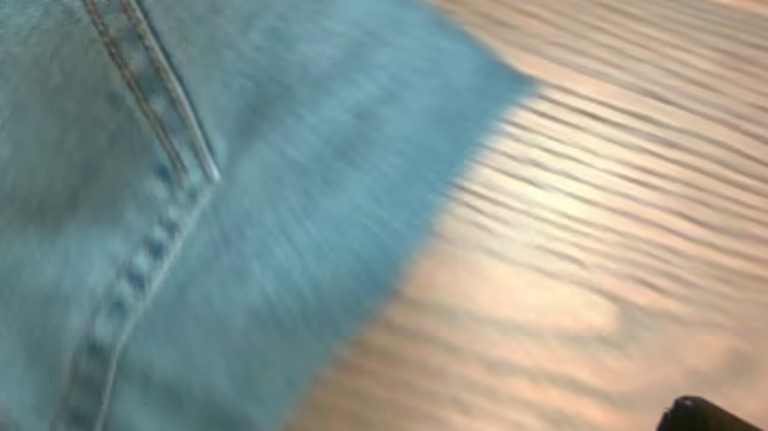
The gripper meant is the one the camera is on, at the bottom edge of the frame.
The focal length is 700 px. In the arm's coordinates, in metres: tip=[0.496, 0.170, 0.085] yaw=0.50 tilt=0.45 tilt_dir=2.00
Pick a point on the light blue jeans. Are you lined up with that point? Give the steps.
Light blue jeans: at (59, 126)
Spot straight below the gripper: (313, 324)
Error right in the image ≈ -0.052 m
Error up in the image ≈ 0.043 m
Image right, in the arm's axes = (cos(yaw), sin(yaw)) = (cos(0.50), sin(0.50)) = (0.878, 0.479)
Image up, in the arm's axes = (-sin(yaw), cos(yaw)) = (-0.479, 0.878)
Move = error right × image right + error up × image up = -0.052 × (0.878, 0.479) + 0.043 × (-0.479, 0.878) = (-0.066, 0.013) m
New position = tip + move = (0.496, 0.170) + (-0.066, 0.013) = (0.430, 0.183) m
Distance to move = √((-0.066)² + 0.013²) = 0.067 m
Lined up (within 0.02 m)? 0.067 ≥ 0.02, so no
